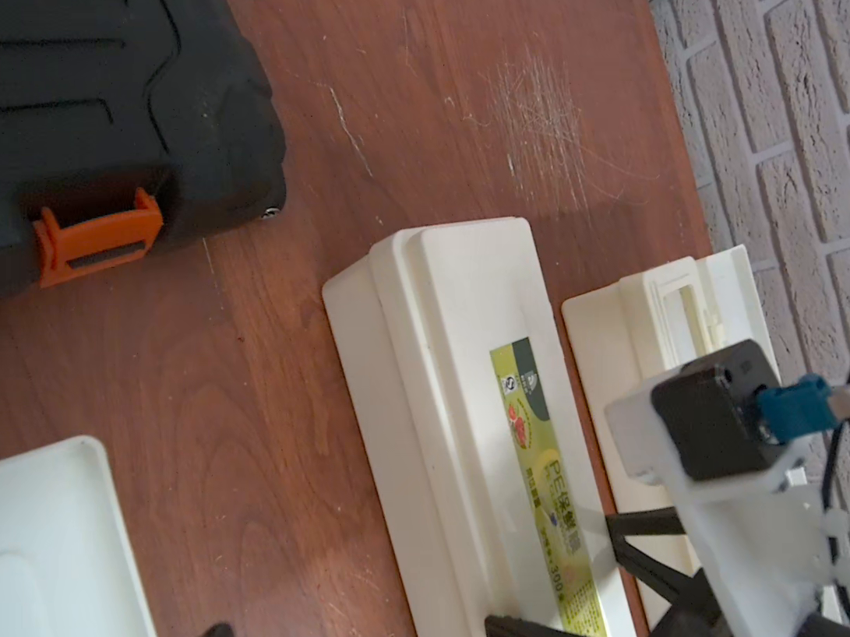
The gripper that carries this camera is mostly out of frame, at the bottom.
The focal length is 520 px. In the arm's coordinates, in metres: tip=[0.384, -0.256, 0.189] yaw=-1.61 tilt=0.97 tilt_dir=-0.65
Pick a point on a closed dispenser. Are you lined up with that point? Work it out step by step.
Closed dispenser: pixel (449, 383)
Going straight down, the gripper lands at: (197, 551)
Error right in the image ≈ 0.073 m
Error up in the image ≈ 0.065 m
Image right, in the arm's axes = (cos(yaw), sin(yaw)) = (cos(-1.61), sin(-1.61)) = (-0.039, -0.999)
Image up, in the arm's axes = (-sin(yaw), cos(yaw)) = (0.999, -0.039)
Move = error right × image right + error up × image up = 0.073 × (-0.039, -0.999) + 0.065 × (0.999, -0.039) = (0.062, -0.075) m
Target = tip + move = (0.384, -0.256) + (0.062, -0.075) = (0.446, -0.331) m
Length of the move = √(0.062² + (-0.075)²) = 0.097 m
Lined up (within 0.02 m)? 0.097 ≥ 0.02, so no
